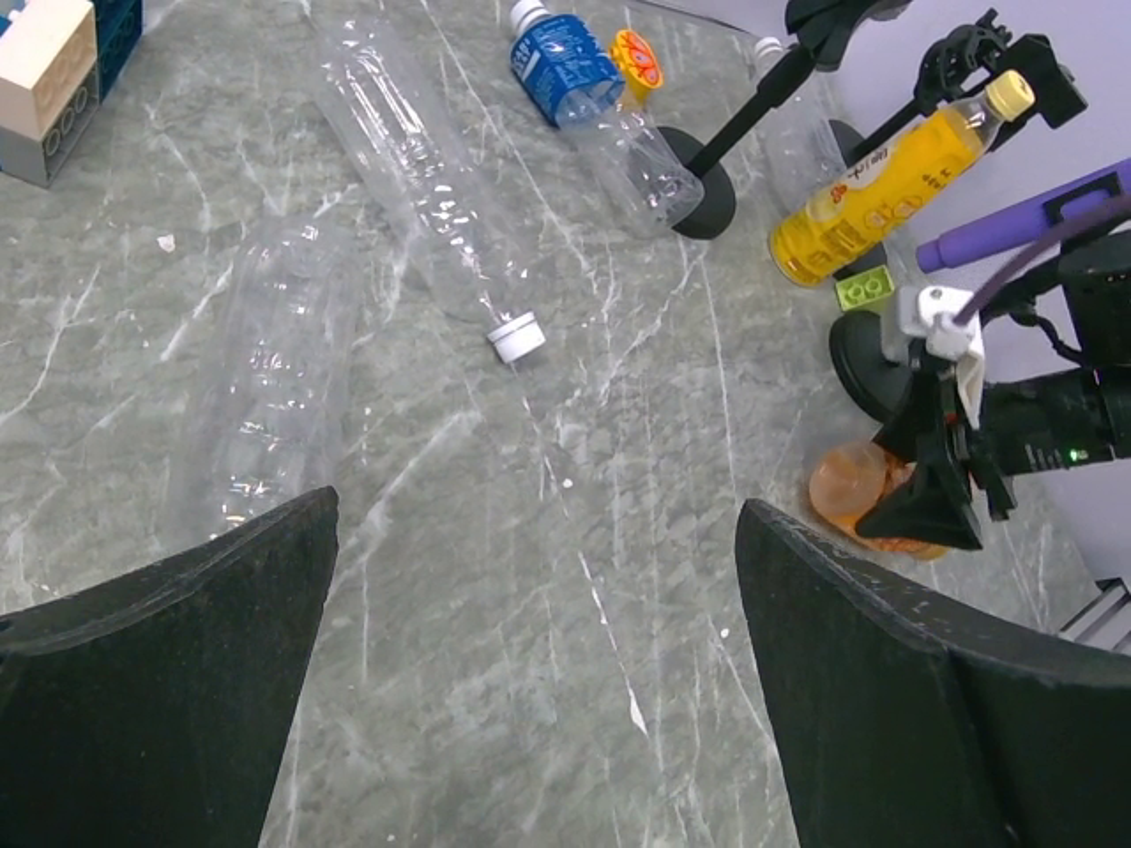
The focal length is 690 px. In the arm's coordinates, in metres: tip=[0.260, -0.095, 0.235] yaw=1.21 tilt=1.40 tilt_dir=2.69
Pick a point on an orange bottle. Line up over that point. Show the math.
Orange bottle: pixel (857, 472)
Spot straight below the gripper: (320, 660)
Gap right in the image: about 0.340 m
Gap up in the image: about 0.156 m
Image right, in the arm's axes = (cos(yaw), sin(yaw)) = (cos(1.21), sin(1.21)) = (0.353, 0.936)
Image up, in the arm's axes = (-sin(yaw), cos(yaw)) = (-0.936, 0.353)
Move = gap right * image right + gap up * image up = 0.340 * (0.353, 0.936) + 0.156 * (-0.936, 0.353) = (-0.026, 0.373) m
Goal = tip + move = (0.260, -0.095) + (-0.026, 0.373) = (0.234, 0.278) m
Length of the move = sqrt((-0.026)^2 + 0.373^2) = 0.374 m
Lined up already (within 0.02 m)? 0.374 >= 0.02, so no
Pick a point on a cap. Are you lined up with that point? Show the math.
Cap: pixel (520, 336)
Spot straight below the gripper: (320, 660)
Gap right in the image: about 0.078 m
Gap up in the image: about 0.192 m
Image right, in the arm's axes = (cos(yaw), sin(yaw)) = (cos(1.21), sin(1.21)) = (0.353, 0.936)
Image up, in the arm's axes = (-sin(yaw), cos(yaw)) = (-0.936, 0.353)
Move = gap right * image right + gap up * image up = 0.078 * (0.353, 0.936) + 0.192 * (-0.936, 0.353) = (-0.152, 0.141) m
Goal = tip + move = (0.260, -0.095) + (-0.152, 0.141) = (0.108, 0.046) m
Length of the move = sqrt((-0.152)^2 + 0.141^2) = 0.207 m
Lined up (within 0.02 m)? 0.207 >= 0.02, so no
